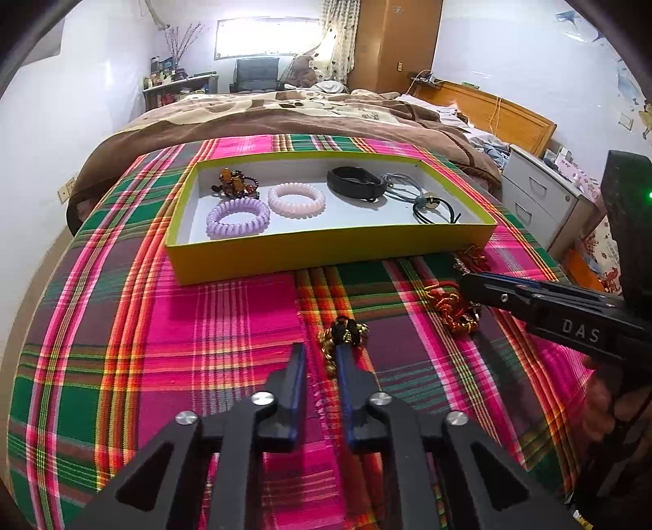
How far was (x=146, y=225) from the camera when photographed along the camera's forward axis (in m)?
0.190

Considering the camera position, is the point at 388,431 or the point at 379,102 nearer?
the point at 388,431

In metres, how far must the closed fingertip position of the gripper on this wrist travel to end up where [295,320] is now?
0.026

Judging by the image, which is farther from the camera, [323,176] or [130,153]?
[130,153]

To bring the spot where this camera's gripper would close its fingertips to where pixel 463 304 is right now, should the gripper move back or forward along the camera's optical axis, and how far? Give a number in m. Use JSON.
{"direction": "forward", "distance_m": 0.026}

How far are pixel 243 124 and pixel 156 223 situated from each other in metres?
0.649

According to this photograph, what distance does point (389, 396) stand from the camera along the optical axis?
7.8 cm

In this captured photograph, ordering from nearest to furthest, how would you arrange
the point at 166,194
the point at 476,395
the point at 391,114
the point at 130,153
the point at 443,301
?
the point at 476,395, the point at 443,301, the point at 166,194, the point at 130,153, the point at 391,114

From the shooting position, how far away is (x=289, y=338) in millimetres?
136

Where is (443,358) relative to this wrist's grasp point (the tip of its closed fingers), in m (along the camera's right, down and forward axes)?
(0.073, 0.010, 0.005)

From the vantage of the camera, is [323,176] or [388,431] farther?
[323,176]

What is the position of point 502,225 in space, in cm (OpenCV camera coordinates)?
(24.4, -8.1, 26.9)

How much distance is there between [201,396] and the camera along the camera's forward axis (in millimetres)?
106

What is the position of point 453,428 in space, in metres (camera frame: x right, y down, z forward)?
(0.040, 0.044, 0.060)

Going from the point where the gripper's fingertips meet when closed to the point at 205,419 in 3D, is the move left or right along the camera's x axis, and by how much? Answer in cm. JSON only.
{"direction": "left", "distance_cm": 3.9}

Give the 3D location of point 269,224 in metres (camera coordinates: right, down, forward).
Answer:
(-0.044, -0.050, 0.200)

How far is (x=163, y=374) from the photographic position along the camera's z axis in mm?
109

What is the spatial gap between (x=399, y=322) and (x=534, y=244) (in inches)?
11.39

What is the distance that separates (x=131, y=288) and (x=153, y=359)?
65 millimetres

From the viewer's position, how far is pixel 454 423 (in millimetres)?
62

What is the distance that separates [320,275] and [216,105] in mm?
1031

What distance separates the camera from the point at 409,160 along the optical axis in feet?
0.941

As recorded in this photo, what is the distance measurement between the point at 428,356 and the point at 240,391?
0.107 metres

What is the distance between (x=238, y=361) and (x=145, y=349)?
60 millimetres

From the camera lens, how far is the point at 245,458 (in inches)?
1.97

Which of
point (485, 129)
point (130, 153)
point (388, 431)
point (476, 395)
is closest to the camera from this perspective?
point (388, 431)

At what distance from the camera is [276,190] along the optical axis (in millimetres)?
227
